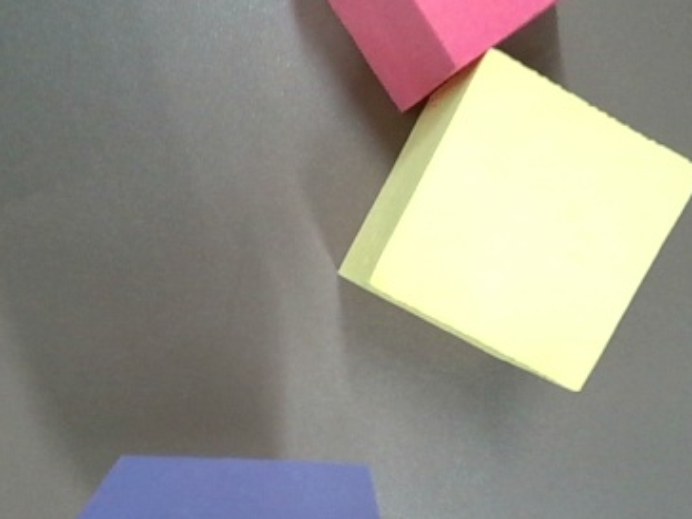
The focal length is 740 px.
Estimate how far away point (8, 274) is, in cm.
23.0
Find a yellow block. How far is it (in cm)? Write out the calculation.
Position in the image: (523, 217)
Edge pixels: (456, 335), (584, 104)
Size in pixels = √((584 − 456)² + (335 − 104)²) = 264 px
Actual size ≈ 6.3 cm
Distance from the camera = focal length × actual size / size in pixels = 740 × 6.3 / 264 = 17.7 cm
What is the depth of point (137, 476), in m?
0.164
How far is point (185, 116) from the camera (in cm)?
22.7
